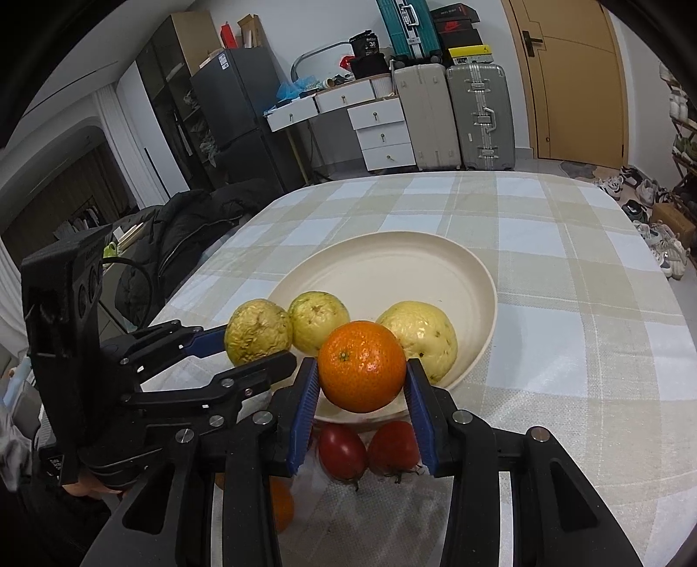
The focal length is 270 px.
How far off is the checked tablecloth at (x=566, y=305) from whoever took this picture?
172 millimeters

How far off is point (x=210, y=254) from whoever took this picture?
700 millimeters

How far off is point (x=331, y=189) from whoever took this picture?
504 millimeters

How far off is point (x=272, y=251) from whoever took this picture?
375 millimeters

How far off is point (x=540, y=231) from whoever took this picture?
246 millimeters

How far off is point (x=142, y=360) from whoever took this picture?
112 millimeters

